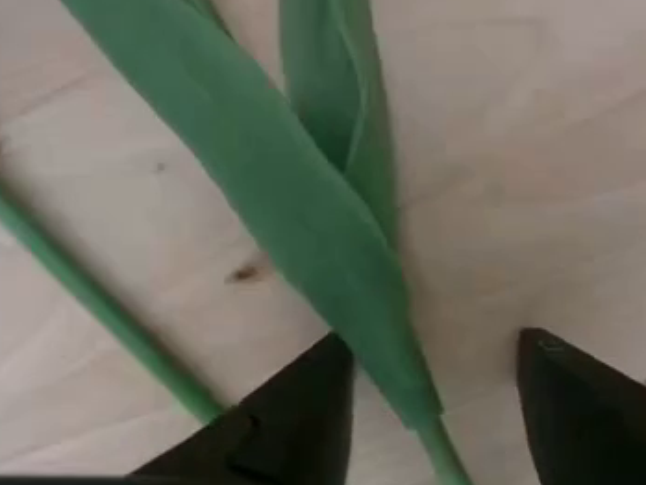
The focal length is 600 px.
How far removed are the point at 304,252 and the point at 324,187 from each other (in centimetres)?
1.1

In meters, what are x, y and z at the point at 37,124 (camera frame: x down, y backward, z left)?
(-0.021, -0.111, 0.051)

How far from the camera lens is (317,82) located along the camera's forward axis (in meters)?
0.098

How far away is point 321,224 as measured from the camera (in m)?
0.091

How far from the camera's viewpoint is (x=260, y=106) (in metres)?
0.091

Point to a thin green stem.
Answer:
(450,478)

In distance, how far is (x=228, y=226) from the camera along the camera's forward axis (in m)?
0.109

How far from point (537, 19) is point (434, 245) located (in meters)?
0.043

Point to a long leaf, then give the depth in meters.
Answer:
[228,152], 0.093 meters

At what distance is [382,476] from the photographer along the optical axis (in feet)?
0.360

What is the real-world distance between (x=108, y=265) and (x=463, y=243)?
0.065 meters

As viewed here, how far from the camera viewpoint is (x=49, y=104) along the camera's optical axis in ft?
0.364

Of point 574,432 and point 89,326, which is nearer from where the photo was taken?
point 574,432

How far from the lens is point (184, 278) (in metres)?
0.111

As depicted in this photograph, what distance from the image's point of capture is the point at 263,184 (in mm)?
92

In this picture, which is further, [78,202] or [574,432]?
[78,202]

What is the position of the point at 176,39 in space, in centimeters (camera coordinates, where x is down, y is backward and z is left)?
(-3.1, -9.2, 2.2)
